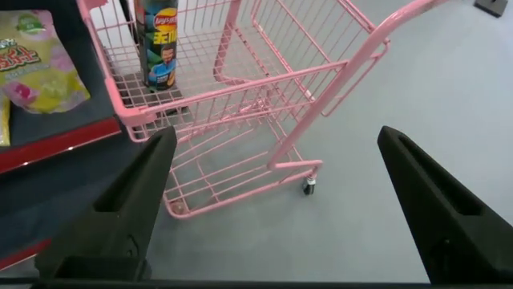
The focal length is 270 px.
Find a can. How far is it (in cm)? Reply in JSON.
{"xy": [155, 11], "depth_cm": 40.4}
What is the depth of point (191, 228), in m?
1.00
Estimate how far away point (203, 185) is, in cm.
106.6
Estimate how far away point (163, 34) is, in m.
0.44
